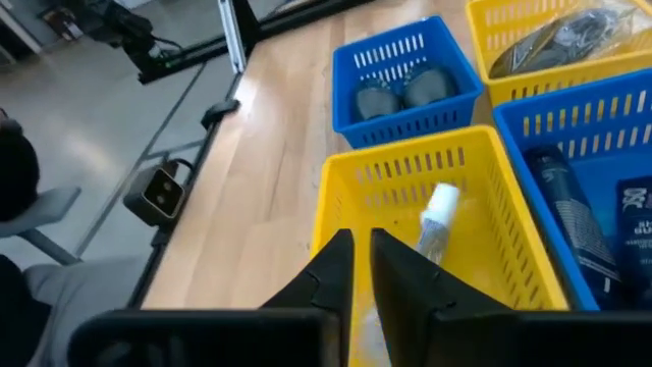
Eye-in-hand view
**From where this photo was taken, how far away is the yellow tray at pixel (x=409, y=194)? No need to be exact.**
Depth: 0.23 meters.

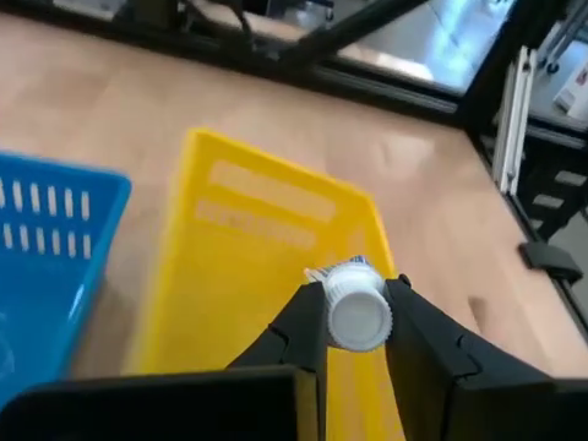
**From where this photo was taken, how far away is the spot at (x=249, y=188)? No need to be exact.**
Depth: 0.22 meters.

